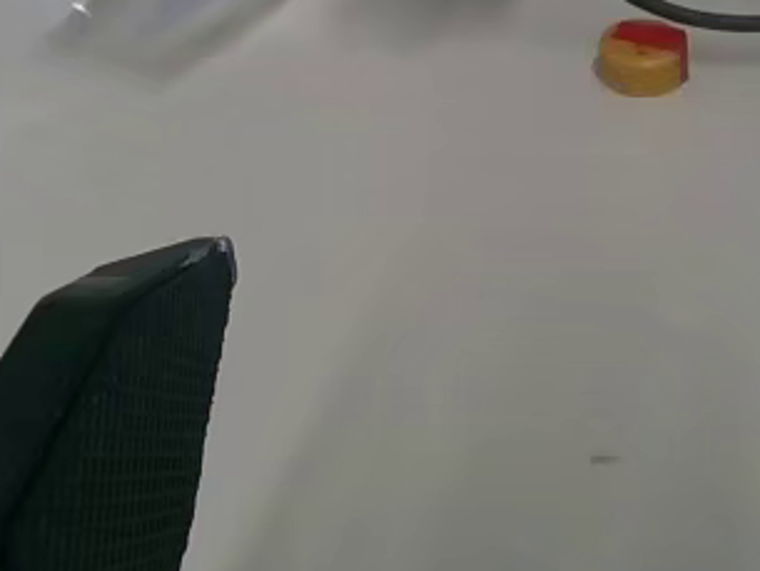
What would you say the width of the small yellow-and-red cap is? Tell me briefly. Measured across, the small yellow-and-red cap comes to 1.1 in.
